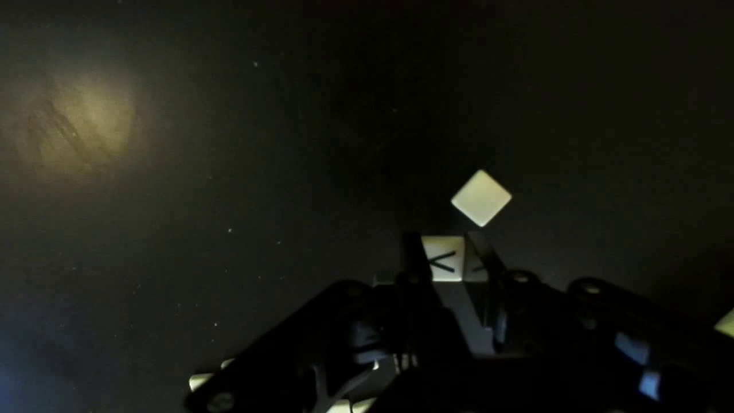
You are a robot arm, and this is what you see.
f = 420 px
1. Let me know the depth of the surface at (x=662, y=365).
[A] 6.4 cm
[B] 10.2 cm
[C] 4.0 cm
[B] 10.2 cm
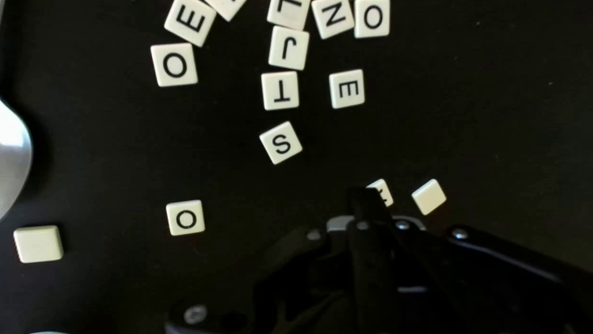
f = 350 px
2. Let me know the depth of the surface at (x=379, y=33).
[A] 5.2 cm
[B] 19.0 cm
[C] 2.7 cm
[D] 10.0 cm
[B] 19.0 cm
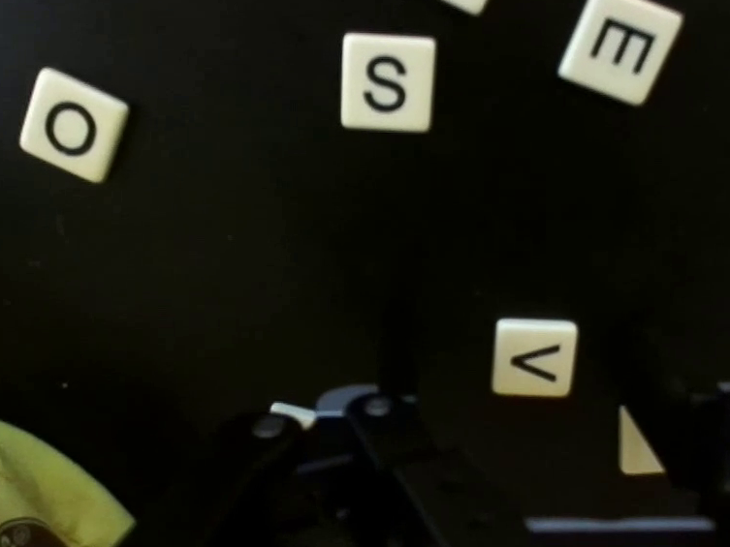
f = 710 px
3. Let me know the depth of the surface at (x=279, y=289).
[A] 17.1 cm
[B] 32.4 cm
[A] 17.1 cm
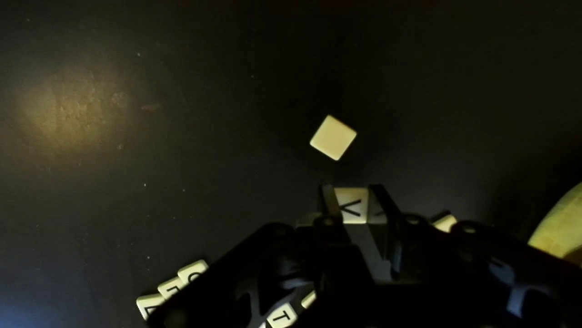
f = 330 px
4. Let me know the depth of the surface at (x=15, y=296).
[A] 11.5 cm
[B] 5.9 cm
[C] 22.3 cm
[C] 22.3 cm
